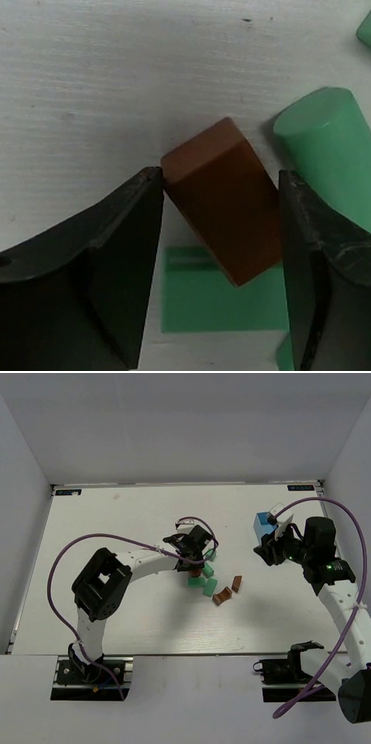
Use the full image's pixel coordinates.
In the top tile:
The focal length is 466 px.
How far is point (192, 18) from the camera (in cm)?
15.7
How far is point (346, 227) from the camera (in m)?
0.095
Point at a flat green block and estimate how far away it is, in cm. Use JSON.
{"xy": [209, 307], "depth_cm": 17.3}
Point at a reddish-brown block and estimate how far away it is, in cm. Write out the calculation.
Pixel: (223, 215)
Edges: (190, 140), (270, 267)
Apparent size = √((270 - 190)² + (267 - 140)²) = 150 px
Physical size ≈ 5.1 cm
Distance = focal length × physical size / apparent size = 466 × 5.1 / 150 = 15.8 cm
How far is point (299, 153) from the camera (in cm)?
15.1
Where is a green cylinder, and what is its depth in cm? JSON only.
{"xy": [349, 164], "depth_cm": 15.4}
